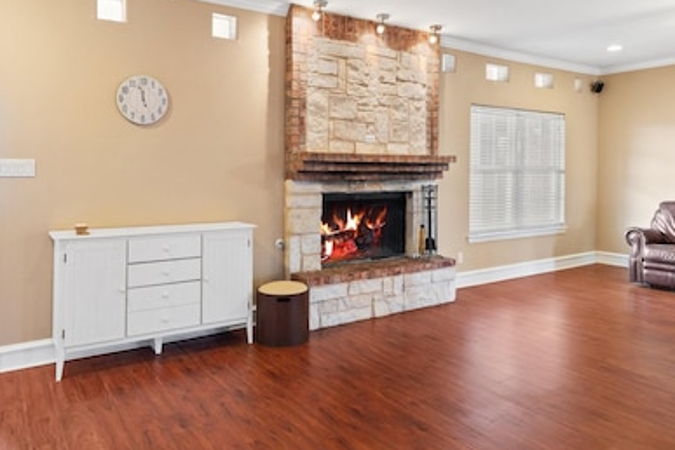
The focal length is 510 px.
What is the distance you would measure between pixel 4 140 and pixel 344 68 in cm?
288

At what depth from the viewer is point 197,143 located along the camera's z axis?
435 centimetres

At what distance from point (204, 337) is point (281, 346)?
0.69 metres

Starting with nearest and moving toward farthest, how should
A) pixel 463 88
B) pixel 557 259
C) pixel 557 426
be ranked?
pixel 557 426 → pixel 463 88 → pixel 557 259

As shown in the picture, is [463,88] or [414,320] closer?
[414,320]

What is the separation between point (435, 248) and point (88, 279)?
11.6 feet

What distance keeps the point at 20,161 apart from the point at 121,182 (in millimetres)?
681

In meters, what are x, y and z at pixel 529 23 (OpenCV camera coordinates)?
(2.02, -2.12, 5.10)

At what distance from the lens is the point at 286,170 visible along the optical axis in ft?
15.8

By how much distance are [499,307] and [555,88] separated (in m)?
3.49

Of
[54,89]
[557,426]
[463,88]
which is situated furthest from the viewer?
[463,88]

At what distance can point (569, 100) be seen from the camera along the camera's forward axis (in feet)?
23.5

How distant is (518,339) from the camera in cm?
441

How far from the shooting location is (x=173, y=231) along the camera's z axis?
12.9ft

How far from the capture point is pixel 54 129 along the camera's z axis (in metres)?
3.79

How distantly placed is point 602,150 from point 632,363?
4.71m

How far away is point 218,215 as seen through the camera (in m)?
4.52

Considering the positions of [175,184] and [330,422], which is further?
[175,184]

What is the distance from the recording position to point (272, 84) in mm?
4663

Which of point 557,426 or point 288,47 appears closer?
point 557,426

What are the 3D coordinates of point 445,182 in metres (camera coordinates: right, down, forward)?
(1.27, -0.52, 5.93)

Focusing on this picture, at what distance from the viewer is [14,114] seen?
364 centimetres

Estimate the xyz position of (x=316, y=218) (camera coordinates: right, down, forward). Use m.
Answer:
(-0.20, -0.08, 4.94)
